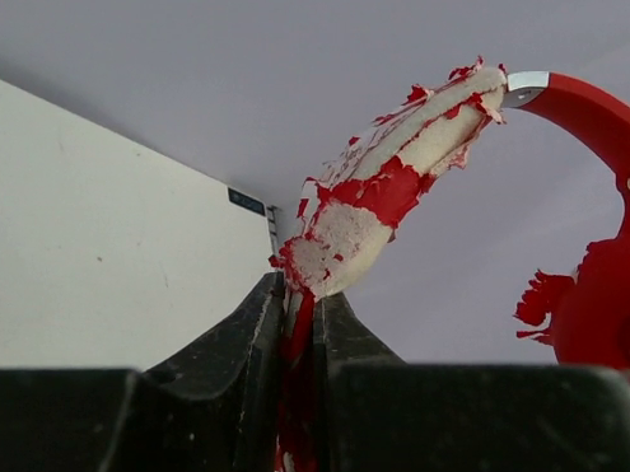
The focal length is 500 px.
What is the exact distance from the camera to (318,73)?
0.734m

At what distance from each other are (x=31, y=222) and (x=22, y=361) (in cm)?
16.9

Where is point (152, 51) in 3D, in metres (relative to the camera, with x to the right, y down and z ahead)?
(-0.212, -0.241, 0.648)

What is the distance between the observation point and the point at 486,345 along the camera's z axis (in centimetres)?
80.5

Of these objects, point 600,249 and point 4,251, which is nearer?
point 600,249

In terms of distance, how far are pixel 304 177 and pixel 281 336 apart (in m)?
0.895

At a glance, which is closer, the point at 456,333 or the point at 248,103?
the point at 248,103

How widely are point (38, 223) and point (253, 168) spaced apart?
0.412 m

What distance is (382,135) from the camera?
139 millimetres

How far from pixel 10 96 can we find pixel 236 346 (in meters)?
0.696

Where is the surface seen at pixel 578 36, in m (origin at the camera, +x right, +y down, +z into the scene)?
(0.403, -0.306, 0.750)

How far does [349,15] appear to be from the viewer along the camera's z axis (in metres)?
0.648

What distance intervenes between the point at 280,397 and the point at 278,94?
2.308 ft

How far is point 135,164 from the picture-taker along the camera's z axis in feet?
2.562

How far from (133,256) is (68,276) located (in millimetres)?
109

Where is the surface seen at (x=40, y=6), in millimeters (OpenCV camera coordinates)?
(-314, -262, 566)

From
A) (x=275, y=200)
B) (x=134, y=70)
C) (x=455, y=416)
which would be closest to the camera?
(x=455, y=416)

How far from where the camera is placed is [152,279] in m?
0.730

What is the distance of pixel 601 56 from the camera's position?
0.800 meters

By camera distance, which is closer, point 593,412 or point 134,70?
point 593,412

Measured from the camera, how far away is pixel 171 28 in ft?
2.034

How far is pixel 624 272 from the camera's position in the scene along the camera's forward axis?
6.70 inches

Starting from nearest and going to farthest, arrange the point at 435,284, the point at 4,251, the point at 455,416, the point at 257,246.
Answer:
the point at 455,416 → the point at 4,251 → the point at 435,284 → the point at 257,246
